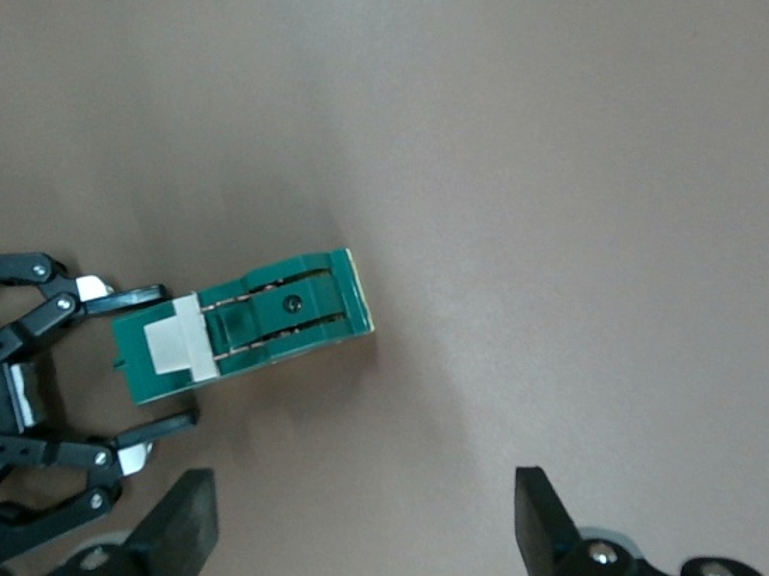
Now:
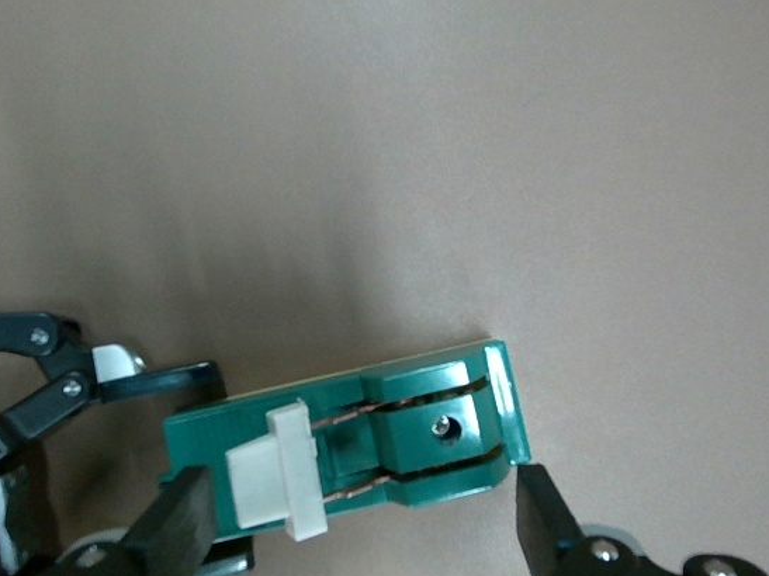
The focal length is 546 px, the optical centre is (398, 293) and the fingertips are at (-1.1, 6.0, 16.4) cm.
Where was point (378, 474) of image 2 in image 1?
[256, 341]
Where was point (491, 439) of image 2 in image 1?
[328, 309]
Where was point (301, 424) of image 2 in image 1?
[193, 306]
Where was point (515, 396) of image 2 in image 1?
[358, 287]
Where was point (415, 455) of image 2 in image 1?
[272, 323]
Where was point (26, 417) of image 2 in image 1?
[33, 322]
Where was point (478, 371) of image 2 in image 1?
[317, 263]
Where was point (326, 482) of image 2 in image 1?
[221, 348]
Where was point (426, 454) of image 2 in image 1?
[279, 321]
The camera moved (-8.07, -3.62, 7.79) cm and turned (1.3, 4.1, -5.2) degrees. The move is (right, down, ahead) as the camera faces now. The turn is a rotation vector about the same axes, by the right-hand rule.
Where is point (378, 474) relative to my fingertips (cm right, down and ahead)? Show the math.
Match in image 1: (256, 341)
Lens distortion: small
With the camera's turn undone = (256, 341) rotated by (-1.3, -4.1, 5.2) degrees = (209, 339)
Disparity in x = 209 − 378 = -169 px
Pixels from centre = 209 − 398 = -189 px
Depth = (focal length × move right − pixels from centre × move ahead) / disparity = (546 × (-8.07) − (-189) × 7.79) / (-169) = (-4406.22 − (-1472.31)) / (-169) = -2933.91 / (-169) = 17.4 cm
Right of the camera = (x − centre x) × depth / focal length = (378 − 398) × 17.4 / 546 = -0.6 cm
Down from the camera = (y − centre y) × depth / focal length = (474 − 293) × 17.4 / 546 = 5.8 cm
From the fingertips = (right, down, depth) − fingertips = (-0.6, 5.8, 17.4) − (-1.1, 6.0, 16.4) = (0.5, -0.2, 1.0) cm
Is that point where the fingertips would close? maybe
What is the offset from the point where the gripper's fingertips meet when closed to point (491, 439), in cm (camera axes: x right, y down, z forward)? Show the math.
Match in image 1: (328, 309)
Lens distortion: small
With the camera's turn undone = (328, 309) rotated by (-1.3, -4.1, 5.2) degrees = (286, 313)
Disparity in x = 286 − 491 = -205 px
Pixels from centre = 286 − 398 = -112 px
Depth = (focal length × move right − pixels from centre × move ahead) / disparity = (546 × (-8.07) − (-112) × 7.79) / (-205) = (-4406.22 − (-872.48)) / (-205) = -3533.74 / (-205) = 17.2 cm
Right of the camera = (x − centre x) × depth / focal length = (491 − 398) × 17.2 / 546 = 2.9 cm
Down from the camera = (y − centre y) × depth / focal length = (439 − 293) × 17.2 / 546 = 4.6 cm
From the fingertips = (right, down, depth) − fingertips = (2.9, 4.6, 17.2) − (-1.1, 6.0, 16.4) = (4.0, -1.4, 0.8) cm
Is that point where the fingertips would close? maybe
